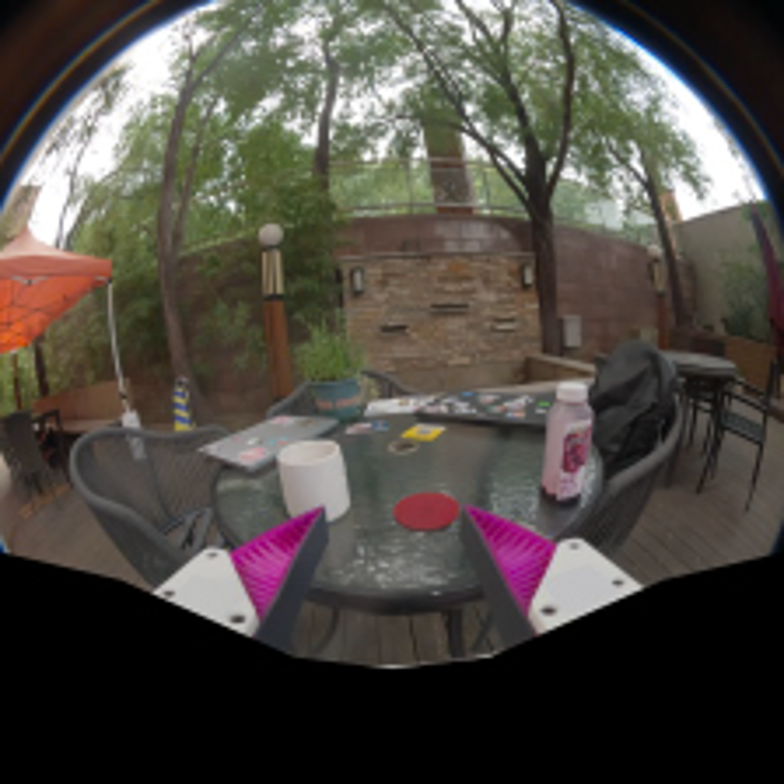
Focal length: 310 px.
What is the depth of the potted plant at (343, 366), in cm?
88.3
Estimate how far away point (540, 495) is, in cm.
39.1
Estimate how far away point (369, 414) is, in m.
0.890
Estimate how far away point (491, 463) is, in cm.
51.5
